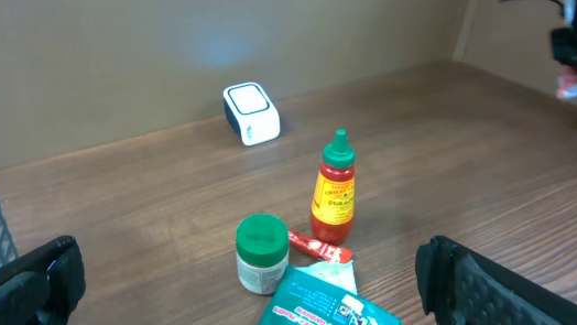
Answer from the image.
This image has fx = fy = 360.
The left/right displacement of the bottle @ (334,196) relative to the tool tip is 10 centimetres right.
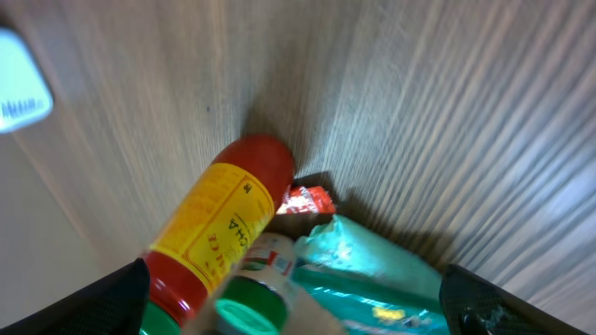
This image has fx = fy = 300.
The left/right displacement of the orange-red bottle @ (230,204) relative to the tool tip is 4 centimetres left.
